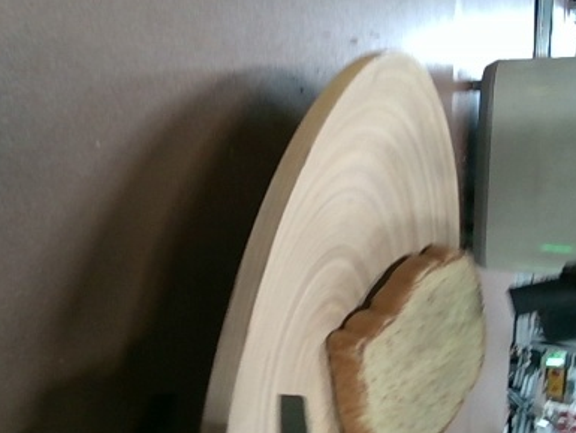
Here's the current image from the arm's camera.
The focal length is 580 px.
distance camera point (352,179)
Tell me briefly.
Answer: 25.8 centimeters.
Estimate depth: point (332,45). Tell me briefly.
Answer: That's 29.3 centimeters.
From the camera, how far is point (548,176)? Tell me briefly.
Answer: About 63.2 centimeters.
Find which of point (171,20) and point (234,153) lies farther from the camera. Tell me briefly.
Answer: Point (234,153), it's more distant.
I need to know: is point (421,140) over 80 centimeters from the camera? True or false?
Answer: false
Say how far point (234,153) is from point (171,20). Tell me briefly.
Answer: 5.5 centimeters
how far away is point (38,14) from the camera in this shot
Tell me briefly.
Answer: 13.4 centimeters, roughly.
